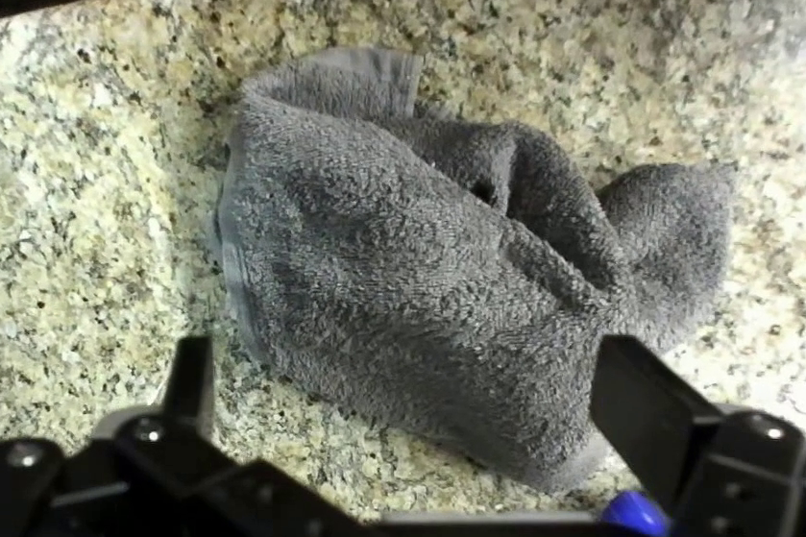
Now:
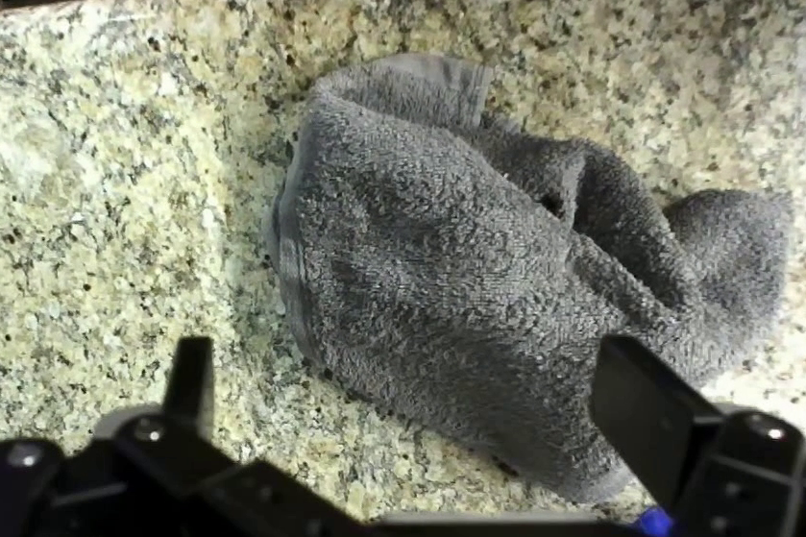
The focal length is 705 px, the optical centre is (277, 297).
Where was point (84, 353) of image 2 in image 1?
[44, 371]
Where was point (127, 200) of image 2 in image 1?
[72, 214]
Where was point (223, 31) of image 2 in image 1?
[151, 38]
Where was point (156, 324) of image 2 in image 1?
[112, 337]
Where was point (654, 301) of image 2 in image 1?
[585, 283]
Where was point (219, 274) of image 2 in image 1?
[170, 283]
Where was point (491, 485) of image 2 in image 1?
[461, 479]
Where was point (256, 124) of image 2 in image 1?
[192, 129]
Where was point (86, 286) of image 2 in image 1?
[40, 304]
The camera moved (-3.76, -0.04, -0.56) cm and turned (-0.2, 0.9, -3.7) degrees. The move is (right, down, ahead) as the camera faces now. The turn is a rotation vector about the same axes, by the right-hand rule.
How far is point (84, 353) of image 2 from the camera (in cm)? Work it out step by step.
Same point in image 1: (44, 371)
Lens distortion: small
Without the rotation = (44, 371) rotated by (0.2, -0.9, 3.7) degrees = (27, 353)
Disparity in x = 27 − 84 = -57 px
Pixels from centre = 27 − 277 = -250 px
Depth = (focal length × move right − pixels from centre × move ahead) ÷ disparity = (705 × (-3.76) − (-250) × (-0.56)) ÷ (-57) = (-2650.8 − 140) ÷ (-57) = -2790.8 ÷ (-57) = 49.0 cm
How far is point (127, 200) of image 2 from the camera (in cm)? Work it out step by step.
Same point in image 1: (72, 214)
Lens distortion: small
Without the rotation = (72, 214) rotated by (0.2, -0.9, 3.7) degrees = (66, 198)
Disparity in x = 66 − 127 = -61 px
Pixels from centre = 66 − 277 = -211 px
Depth = (focal length × move right − pixels from centre × move ahead) ÷ disparity = (705 × (-3.76) − (-211) × (-0.56)) ÷ (-61) = (-2650.8 − 118.16) ÷ (-61) = -2768.96 ÷ (-61) = 45.4 cm
